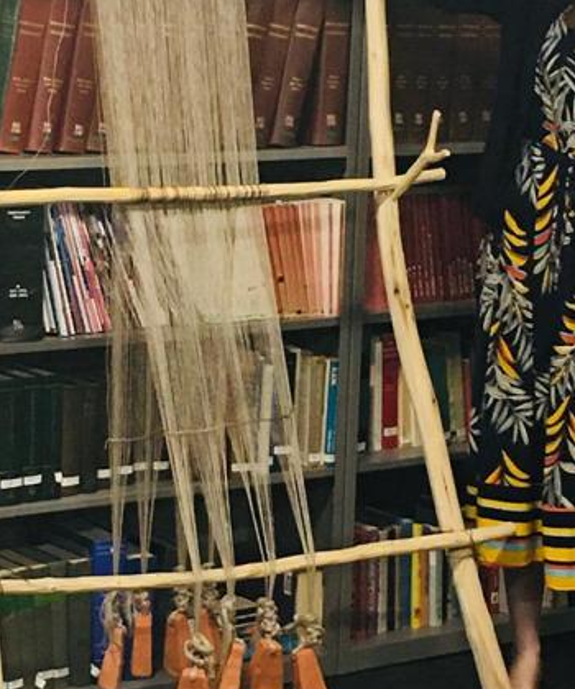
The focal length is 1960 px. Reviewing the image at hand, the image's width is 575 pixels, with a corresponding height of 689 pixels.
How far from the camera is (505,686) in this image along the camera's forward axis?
11.9ft

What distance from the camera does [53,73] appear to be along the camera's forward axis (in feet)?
11.5

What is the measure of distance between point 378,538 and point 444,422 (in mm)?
293

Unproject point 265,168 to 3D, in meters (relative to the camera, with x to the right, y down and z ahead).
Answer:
(-0.04, -0.35, 3.93)

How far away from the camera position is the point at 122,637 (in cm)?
345

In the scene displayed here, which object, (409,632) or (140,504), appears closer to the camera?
(140,504)

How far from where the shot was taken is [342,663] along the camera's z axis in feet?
13.3

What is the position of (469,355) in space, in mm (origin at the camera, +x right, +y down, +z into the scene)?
(389, 23, 4198)

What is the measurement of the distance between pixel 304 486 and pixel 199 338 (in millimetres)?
597

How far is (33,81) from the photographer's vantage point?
11.5 feet

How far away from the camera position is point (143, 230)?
329 centimetres

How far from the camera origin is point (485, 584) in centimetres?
425

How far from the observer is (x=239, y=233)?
338 cm

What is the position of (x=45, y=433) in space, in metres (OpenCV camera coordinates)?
(-0.45, 0.17, 3.66)

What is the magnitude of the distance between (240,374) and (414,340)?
0.42m

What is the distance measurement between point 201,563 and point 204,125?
2.62ft

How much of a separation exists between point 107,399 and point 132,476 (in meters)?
0.15

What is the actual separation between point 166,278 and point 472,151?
98cm

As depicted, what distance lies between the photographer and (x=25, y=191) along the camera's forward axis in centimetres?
324

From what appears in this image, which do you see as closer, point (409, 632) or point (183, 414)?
point (183, 414)

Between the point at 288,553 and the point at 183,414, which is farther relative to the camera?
the point at 288,553
